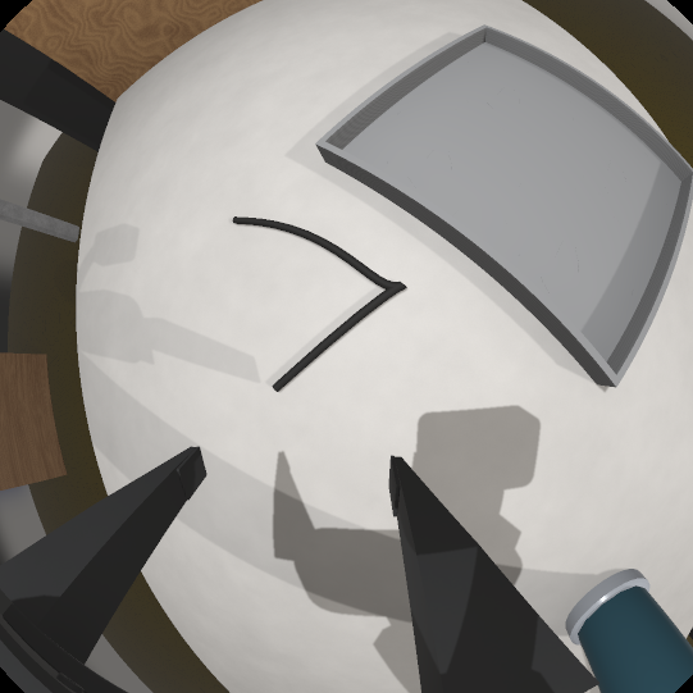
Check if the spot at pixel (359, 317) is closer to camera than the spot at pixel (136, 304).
yes

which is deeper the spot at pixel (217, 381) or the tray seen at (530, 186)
spot at pixel (217, 381)

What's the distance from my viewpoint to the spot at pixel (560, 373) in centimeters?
15.5

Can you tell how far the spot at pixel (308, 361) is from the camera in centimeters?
19.1

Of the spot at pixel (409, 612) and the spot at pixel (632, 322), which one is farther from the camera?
spot at pixel (409, 612)

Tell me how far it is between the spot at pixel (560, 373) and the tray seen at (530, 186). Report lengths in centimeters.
13.2

